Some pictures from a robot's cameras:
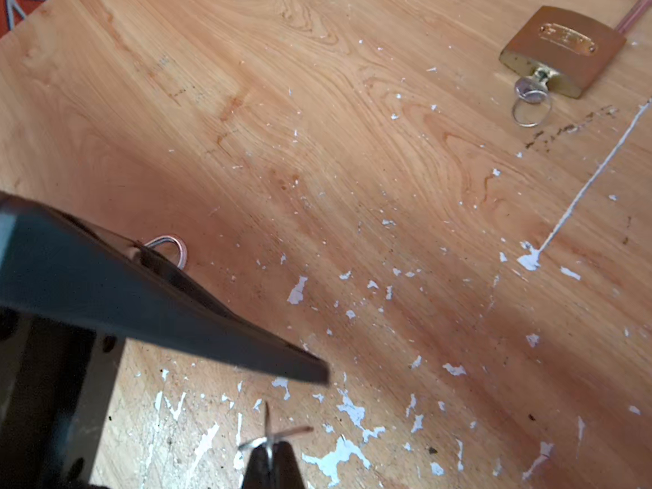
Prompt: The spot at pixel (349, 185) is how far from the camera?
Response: I'd estimate 27.8 centimetres.

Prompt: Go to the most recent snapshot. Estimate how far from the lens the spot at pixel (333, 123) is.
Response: 29.9 centimetres or so.

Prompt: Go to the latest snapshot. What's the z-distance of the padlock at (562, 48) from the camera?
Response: Approximately 27.6 centimetres.

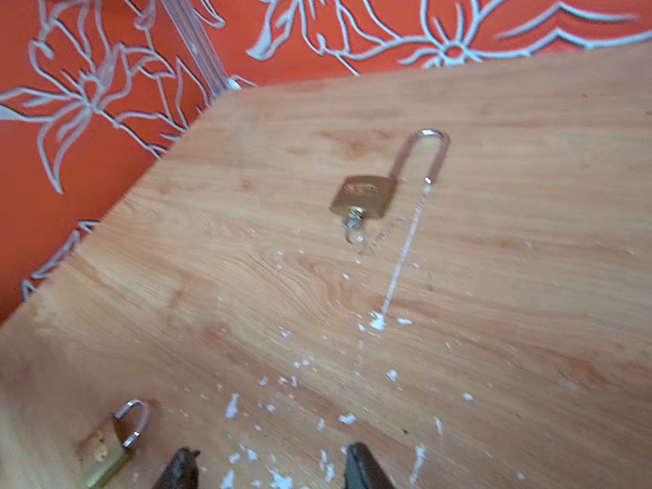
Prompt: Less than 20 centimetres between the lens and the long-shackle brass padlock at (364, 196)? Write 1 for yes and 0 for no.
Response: 0

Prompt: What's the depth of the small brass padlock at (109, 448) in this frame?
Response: 30.8 centimetres from the camera.

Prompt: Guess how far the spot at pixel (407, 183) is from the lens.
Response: The camera is 41.5 centimetres from the spot at pixel (407, 183).

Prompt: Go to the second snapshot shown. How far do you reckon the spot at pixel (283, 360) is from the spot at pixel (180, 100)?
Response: 65.5 centimetres

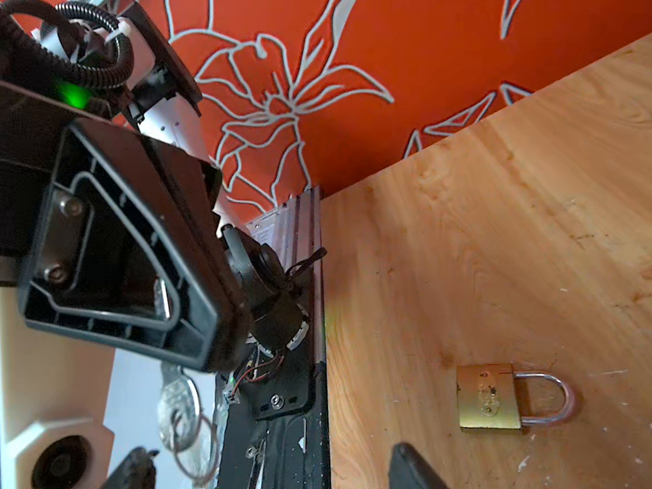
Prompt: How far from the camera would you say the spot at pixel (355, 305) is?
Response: Roughly 44.5 centimetres.

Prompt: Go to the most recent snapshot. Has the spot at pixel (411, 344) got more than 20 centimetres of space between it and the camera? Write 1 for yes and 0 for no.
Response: 1

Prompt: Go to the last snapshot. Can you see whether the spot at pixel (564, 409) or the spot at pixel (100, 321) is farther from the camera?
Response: That would be the spot at pixel (564, 409).

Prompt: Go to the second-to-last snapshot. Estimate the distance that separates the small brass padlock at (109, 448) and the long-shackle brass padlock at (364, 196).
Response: About 32.9 centimetres.

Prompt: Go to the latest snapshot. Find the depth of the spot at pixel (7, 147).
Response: Estimated at 9.7 centimetres.

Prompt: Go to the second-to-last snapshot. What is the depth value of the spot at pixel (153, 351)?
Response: The depth is 38.8 centimetres.

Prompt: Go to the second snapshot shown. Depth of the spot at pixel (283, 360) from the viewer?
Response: I'd say 32.8 centimetres.

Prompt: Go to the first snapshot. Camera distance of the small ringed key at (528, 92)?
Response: Close to 27.9 centimetres.

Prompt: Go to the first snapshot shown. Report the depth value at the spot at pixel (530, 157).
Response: Its depth is about 26.9 centimetres.

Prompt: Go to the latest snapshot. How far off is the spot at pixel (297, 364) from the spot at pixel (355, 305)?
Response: They're about 9.2 centimetres apart.

